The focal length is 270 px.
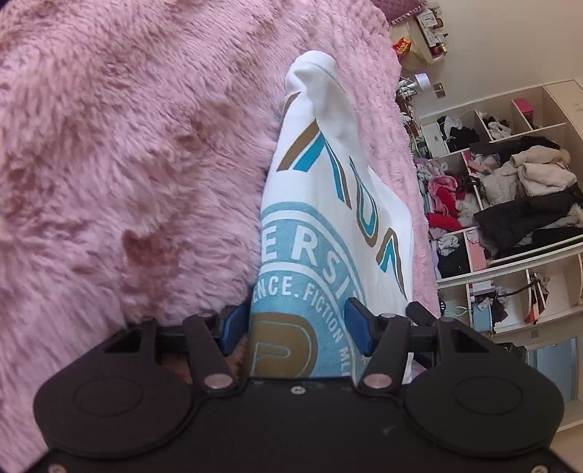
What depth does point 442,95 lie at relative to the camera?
2.022 meters

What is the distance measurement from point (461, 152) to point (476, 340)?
2520 millimetres

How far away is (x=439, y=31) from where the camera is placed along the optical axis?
1.376m

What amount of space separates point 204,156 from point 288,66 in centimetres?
16.1

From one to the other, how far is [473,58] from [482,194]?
1.217 m

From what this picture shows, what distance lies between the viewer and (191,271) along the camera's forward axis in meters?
0.113

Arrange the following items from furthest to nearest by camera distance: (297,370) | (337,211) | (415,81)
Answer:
(415,81) → (337,211) → (297,370)

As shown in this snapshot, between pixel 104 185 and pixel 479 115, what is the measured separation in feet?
9.566

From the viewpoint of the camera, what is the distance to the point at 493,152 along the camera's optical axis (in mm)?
1876

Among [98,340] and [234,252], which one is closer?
[98,340]

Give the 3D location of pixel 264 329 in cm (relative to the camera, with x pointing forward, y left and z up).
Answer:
(12.4, 1.7, -4.3)

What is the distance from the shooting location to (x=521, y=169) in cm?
153.4

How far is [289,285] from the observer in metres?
0.133

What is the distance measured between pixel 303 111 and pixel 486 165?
7.897 feet

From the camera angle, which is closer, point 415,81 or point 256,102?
point 256,102

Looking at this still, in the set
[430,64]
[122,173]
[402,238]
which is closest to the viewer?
[122,173]

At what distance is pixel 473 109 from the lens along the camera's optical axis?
2069 mm

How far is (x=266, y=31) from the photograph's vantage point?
210mm

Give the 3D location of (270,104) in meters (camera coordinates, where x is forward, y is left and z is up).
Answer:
(0.191, 0.023, 0.103)

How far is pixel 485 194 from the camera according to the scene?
5.829ft

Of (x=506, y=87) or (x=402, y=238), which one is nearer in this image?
(x=402, y=238)

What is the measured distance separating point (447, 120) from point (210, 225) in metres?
2.779

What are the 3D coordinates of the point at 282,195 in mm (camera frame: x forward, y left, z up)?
(154, 10, 25)
